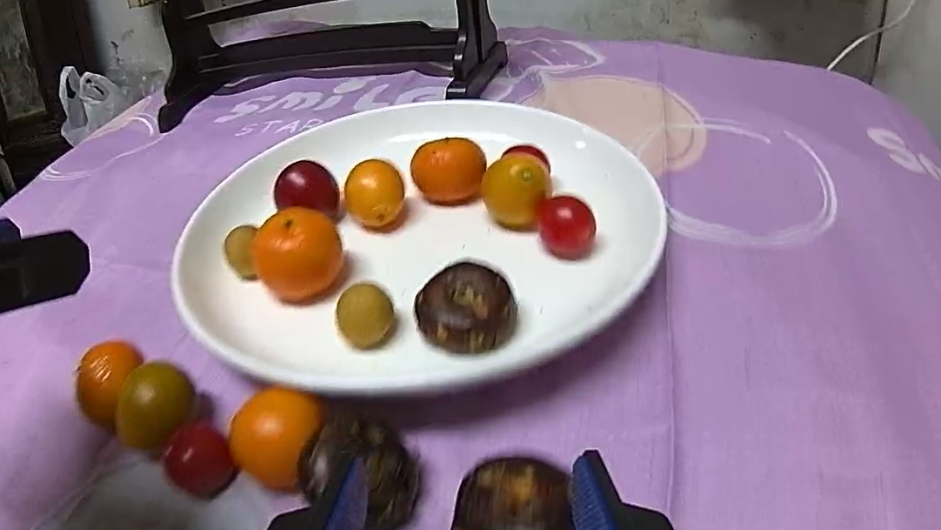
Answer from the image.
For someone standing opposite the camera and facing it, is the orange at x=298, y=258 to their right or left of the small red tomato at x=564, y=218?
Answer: Right
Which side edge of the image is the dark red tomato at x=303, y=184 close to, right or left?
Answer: Left
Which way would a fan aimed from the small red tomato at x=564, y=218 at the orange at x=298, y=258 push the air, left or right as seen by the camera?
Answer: Left
